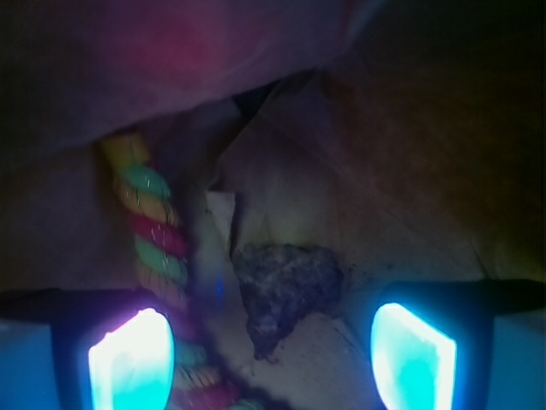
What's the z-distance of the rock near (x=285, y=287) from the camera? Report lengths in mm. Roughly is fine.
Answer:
88 mm
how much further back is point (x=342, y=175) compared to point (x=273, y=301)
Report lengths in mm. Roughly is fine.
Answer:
35 mm
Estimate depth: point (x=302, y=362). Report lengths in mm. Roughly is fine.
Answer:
115 mm
